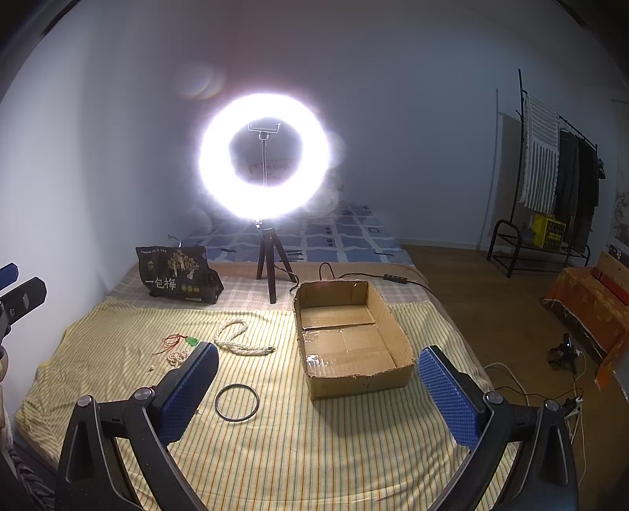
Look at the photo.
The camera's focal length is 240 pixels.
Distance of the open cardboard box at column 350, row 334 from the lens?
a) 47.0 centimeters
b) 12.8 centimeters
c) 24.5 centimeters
a)
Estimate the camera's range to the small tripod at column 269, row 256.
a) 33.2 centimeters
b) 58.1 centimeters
b)
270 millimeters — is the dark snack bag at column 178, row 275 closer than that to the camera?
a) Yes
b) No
b)
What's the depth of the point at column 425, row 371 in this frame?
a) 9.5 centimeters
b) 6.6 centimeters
a)
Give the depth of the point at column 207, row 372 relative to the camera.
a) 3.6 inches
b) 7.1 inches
a)
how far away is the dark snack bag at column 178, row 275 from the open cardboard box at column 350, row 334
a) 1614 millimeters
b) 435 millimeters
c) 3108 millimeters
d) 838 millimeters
b)
